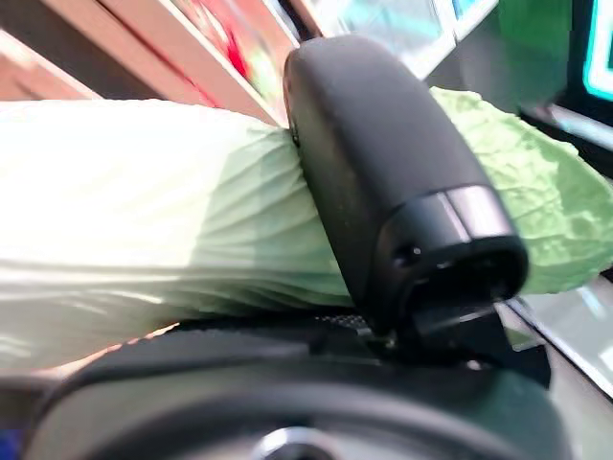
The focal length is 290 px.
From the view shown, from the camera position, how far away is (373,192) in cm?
5.6

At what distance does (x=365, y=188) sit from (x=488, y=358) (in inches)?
1.60

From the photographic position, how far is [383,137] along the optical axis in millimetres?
60

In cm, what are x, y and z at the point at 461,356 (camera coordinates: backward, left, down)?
(-5.6, -3.1, 2.6)

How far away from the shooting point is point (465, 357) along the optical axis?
0.06 meters

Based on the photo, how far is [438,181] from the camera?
54mm

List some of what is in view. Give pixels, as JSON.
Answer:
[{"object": "cabbage", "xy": [144, 240]}]

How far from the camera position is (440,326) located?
0.06 meters

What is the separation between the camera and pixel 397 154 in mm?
58

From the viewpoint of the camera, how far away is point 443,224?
0.05 m

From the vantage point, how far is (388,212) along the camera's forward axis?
5.3cm

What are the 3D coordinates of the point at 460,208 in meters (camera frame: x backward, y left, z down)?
(-0.051, -0.028, -0.003)
